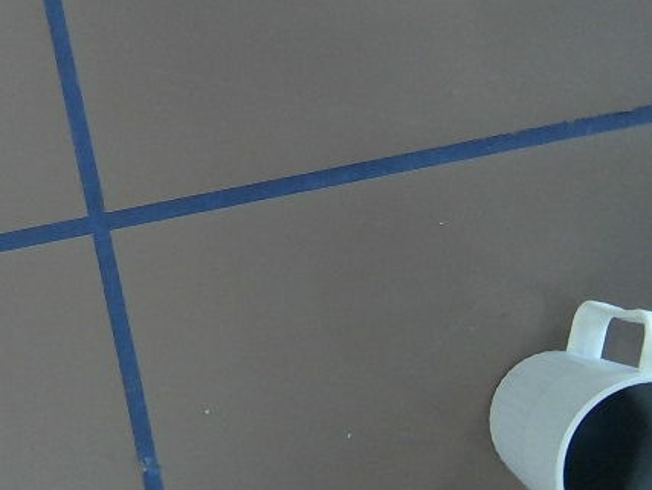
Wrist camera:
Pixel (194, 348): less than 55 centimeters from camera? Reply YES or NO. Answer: YES.
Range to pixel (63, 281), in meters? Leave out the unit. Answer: 0.379
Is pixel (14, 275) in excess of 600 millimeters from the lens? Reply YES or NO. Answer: NO.
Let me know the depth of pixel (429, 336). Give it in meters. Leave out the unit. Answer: 0.397
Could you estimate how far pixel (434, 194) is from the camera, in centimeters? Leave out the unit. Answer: 39.8
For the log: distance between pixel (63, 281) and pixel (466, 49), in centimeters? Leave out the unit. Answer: 25.7
